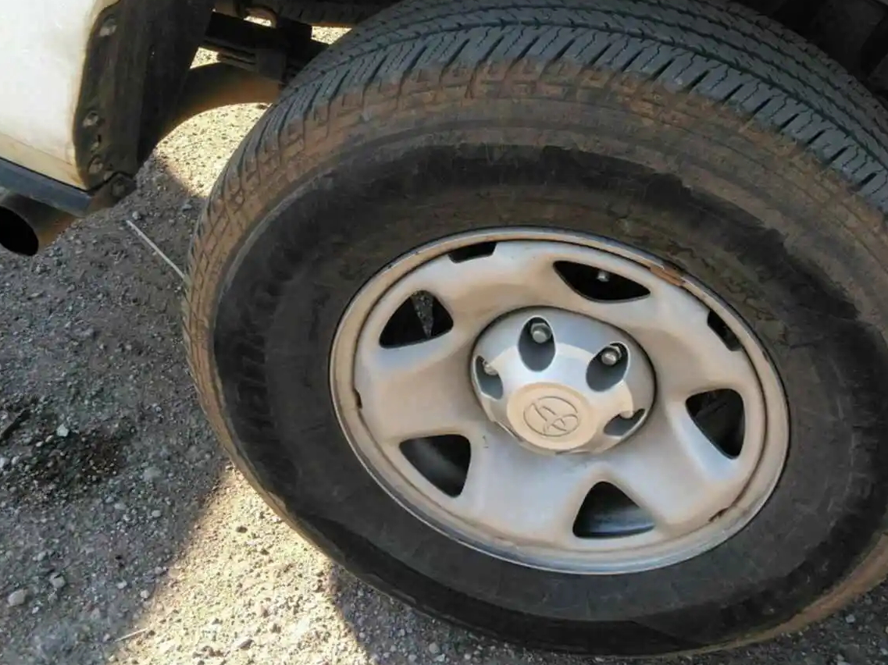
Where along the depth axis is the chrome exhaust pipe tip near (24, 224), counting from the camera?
1.575 meters from the camera.
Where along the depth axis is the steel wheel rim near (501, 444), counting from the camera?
1.493 meters from the camera.
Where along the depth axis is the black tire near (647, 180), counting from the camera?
1.254 meters from the camera.
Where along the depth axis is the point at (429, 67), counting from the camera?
1.273 meters from the camera.
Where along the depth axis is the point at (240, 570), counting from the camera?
1.655 meters from the camera.
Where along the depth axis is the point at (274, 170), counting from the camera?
1.334 meters from the camera.
